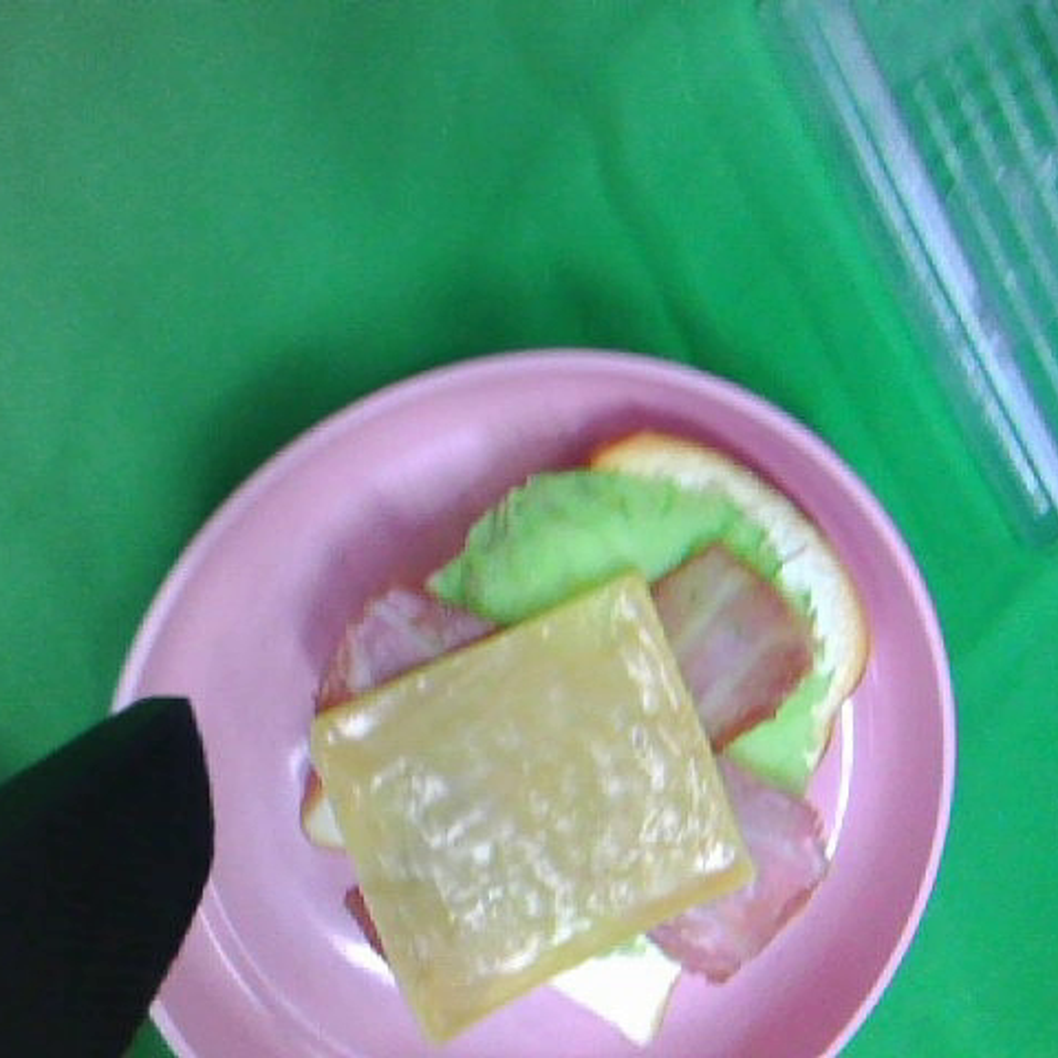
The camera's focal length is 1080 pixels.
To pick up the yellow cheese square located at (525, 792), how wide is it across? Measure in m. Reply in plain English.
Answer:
The yellow cheese square located at (525, 792) is roughly 0.088 meters across.
